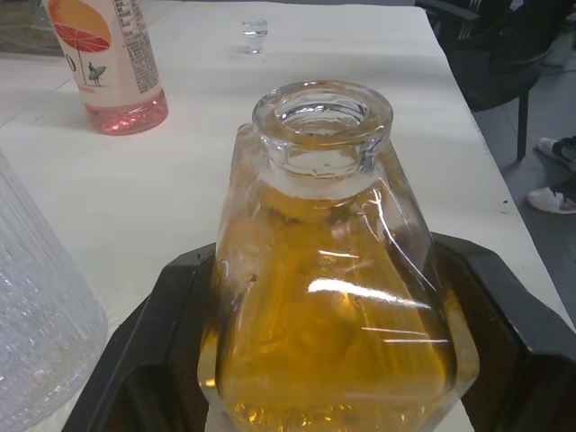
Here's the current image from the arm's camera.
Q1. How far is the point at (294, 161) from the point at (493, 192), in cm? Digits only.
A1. 19.3

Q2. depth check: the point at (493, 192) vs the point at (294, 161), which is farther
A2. point at (493, 192)

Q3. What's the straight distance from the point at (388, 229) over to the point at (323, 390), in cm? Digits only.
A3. 3.4

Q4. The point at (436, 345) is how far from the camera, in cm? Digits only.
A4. 6.4

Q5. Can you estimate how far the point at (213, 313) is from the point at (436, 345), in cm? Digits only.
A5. 4.2

